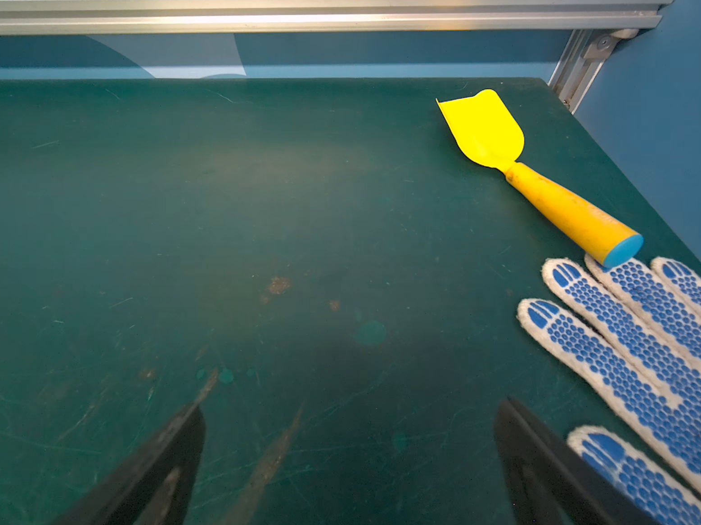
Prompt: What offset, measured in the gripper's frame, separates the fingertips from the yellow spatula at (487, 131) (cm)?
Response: Seen from the gripper's frame, the fingertips reach the yellow spatula at (487, 131) by moving 13.6 cm right, 5.8 cm up and 24.7 cm forward.

